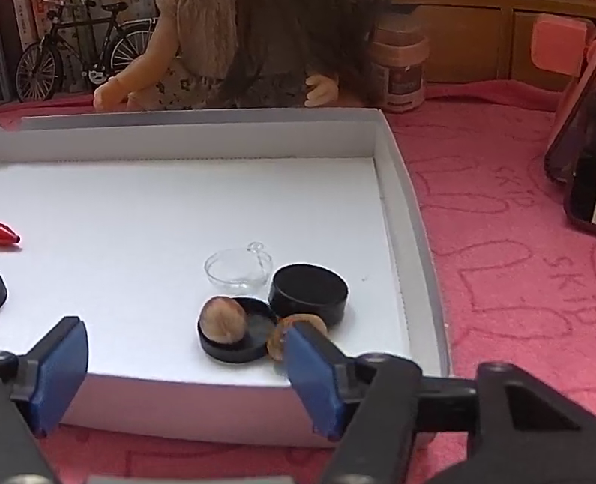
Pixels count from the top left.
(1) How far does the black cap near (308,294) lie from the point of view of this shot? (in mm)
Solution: Around 236 millimeters
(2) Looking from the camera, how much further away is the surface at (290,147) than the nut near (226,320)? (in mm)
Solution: Around 144 millimeters
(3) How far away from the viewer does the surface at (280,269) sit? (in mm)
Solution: Around 249 millimeters
